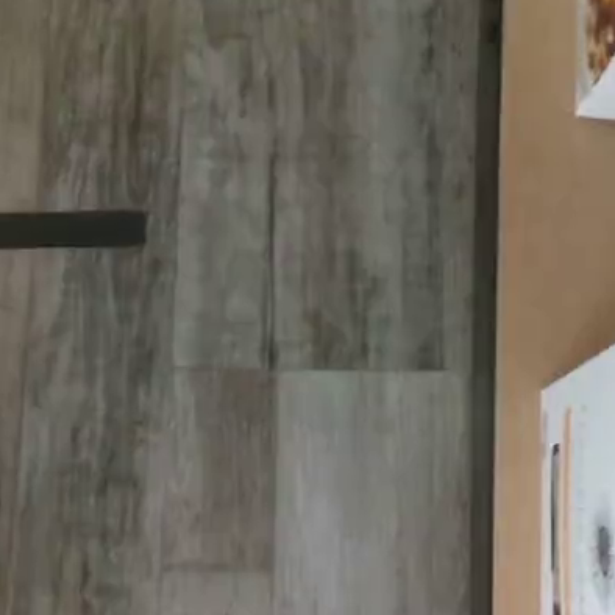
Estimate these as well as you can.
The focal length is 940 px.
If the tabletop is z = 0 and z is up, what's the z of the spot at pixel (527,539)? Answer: ~0 millimeters.
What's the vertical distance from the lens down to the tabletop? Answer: ~394 millimeters.
